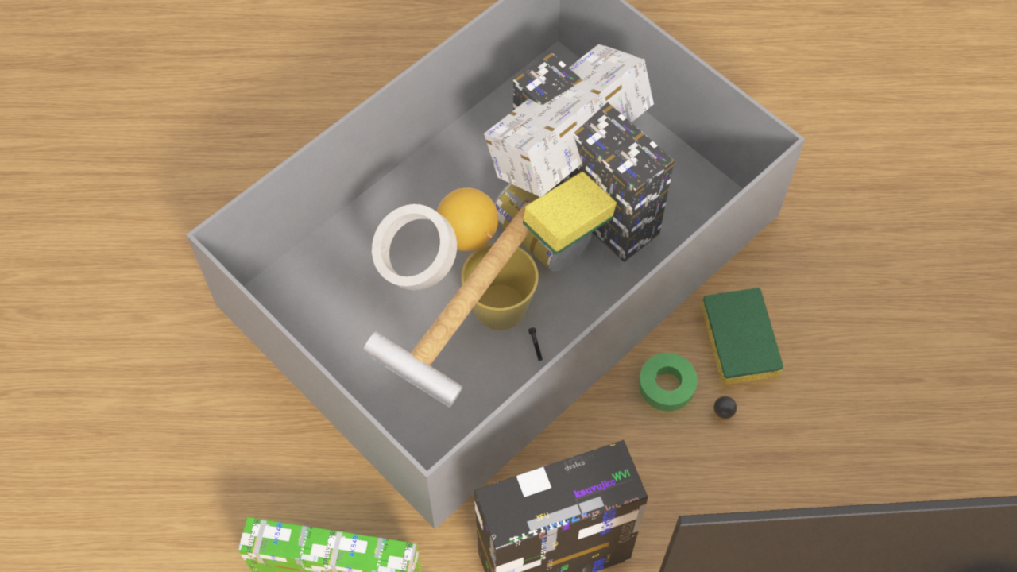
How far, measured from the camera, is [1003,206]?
168.8 centimetres

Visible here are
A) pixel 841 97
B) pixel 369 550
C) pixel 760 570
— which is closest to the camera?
pixel 760 570

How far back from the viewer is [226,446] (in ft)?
5.019

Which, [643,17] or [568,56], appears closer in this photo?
[643,17]

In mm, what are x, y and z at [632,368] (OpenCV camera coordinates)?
(149, 99, 1578)

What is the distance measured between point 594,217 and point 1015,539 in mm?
619

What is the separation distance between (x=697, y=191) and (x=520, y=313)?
0.307m

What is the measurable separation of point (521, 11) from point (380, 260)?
39.6 centimetres

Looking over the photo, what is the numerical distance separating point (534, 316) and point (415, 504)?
28.3 centimetres

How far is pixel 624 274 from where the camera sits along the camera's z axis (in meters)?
1.636

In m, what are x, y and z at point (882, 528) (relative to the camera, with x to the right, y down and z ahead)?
(0.296, 0.192, 1.035)

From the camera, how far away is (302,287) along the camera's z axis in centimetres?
162.7

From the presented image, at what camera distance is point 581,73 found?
1.582 meters

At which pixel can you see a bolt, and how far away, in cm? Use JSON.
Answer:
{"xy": [535, 342], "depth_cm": 158.3}

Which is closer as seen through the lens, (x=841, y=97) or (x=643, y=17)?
(x=643, y=17)

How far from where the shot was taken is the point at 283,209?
62.05 inches

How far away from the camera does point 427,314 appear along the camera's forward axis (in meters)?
1.609

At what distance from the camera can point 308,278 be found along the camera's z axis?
1633 millimetres
